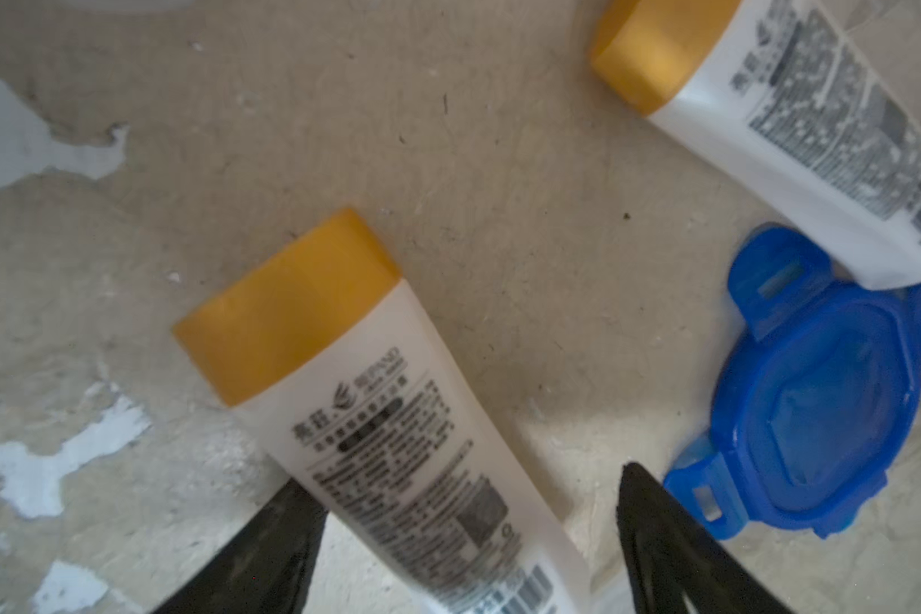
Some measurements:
fingers to the blue clip lid forward along the gripper's pointing direction: 3.6 centimeters.
left or right from the fingertips to the white bottle located at (721, 48): Right.
Wrist camera up/down from the gripper axis toward the white bottle located at (721, 48): Up.
end effector to the white bottle located at (721, 48) axial: 2.8 centimeters.
the blue clip lid lateral displacement relative to the gripper: Right: 12.0 centimeters.
